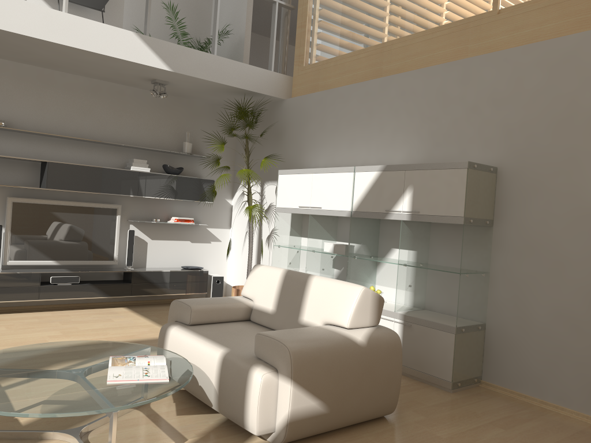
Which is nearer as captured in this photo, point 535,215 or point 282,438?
point 282,438

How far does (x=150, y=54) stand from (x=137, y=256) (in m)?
2.51

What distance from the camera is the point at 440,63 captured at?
4.70 metres

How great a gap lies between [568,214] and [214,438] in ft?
9.24

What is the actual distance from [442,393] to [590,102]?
7.69 ft

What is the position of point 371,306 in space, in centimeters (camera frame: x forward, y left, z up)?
(325, -48, -54)

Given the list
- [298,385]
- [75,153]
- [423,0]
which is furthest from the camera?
[75,153]

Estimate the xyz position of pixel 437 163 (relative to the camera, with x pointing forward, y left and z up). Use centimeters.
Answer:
(406, -113, 46)

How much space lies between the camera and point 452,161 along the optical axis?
443 centimetres

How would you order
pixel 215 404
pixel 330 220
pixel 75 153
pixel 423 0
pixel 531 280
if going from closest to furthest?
pixel 215 404, pixel 531 280, pixel 423 0, pixel 330 220, pixel 75 153

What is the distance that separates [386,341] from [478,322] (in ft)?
4.06

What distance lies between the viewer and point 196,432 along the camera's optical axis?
2880 mm

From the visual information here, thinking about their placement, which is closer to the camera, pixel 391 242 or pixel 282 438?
pixel 282 438

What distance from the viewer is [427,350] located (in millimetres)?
4052

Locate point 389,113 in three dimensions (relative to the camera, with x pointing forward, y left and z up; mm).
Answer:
(5022, -920, 1062)

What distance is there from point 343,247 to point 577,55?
249 centimetres

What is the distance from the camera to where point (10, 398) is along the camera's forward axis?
2.23 metres

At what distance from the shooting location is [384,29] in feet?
17.3

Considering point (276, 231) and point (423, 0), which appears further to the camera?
point (276, 231)

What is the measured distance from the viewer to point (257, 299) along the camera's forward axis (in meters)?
3.88

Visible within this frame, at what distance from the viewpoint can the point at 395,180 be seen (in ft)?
14.4

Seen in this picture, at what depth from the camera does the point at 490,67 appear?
13.7ft

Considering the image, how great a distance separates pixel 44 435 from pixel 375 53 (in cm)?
447
